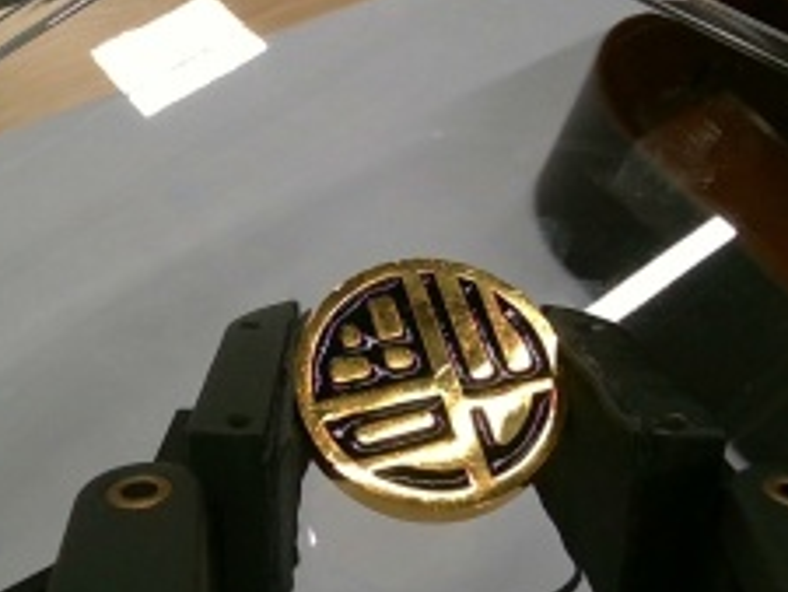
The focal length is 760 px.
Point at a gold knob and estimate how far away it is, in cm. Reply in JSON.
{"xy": [429, 390], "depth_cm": 8.7}
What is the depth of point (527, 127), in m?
0.31
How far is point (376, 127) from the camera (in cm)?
30.5
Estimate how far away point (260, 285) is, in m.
0.26
